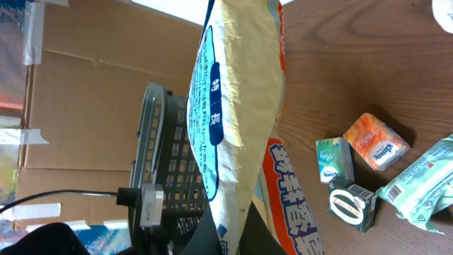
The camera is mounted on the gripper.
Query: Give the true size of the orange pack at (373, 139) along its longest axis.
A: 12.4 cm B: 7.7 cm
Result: B
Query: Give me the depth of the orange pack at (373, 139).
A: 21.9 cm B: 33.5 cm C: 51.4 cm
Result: B
